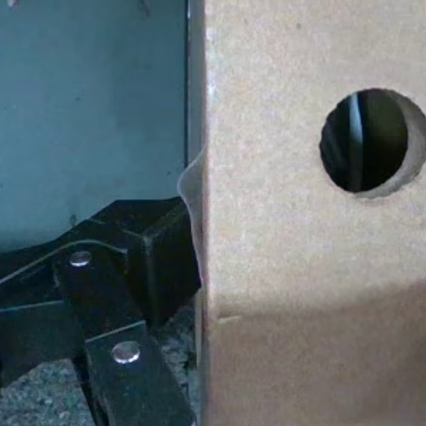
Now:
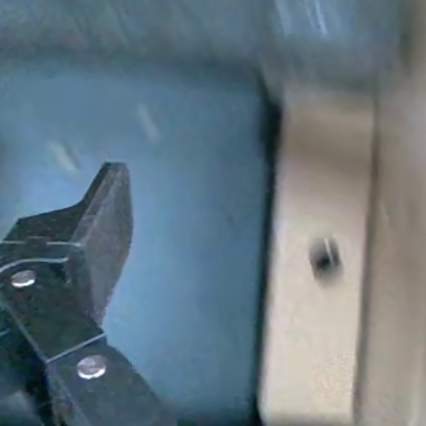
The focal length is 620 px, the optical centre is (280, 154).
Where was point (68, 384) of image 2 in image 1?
on the gripper
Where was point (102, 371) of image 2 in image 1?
on the gripper
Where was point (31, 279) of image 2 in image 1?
on the gripper
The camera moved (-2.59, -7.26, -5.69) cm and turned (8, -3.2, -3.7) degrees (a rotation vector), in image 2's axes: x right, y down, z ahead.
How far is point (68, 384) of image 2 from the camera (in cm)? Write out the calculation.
In image 1: it moves with the camera, so can't triangulate
Depth by eye ≈ 7.9 cm
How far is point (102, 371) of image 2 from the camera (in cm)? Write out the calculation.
In image 1: it moves with the camera, so can't triangulate
Depth by eye ≈ 8.2 cm
